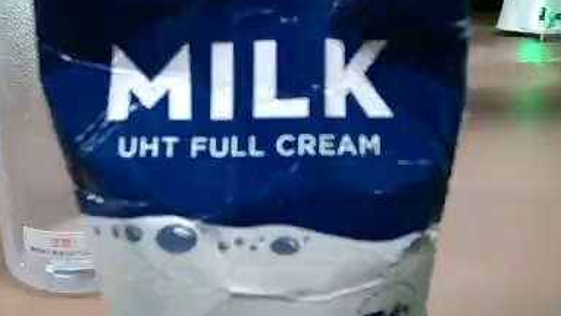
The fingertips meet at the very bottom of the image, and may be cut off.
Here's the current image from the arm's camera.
What vertical offset, in the gripper frame, lies between the milk at (250, 96) and the gripper's approach axis?
Options: 6.3 centimeters down | 6.3 centimeters up
6.3 centimeters up
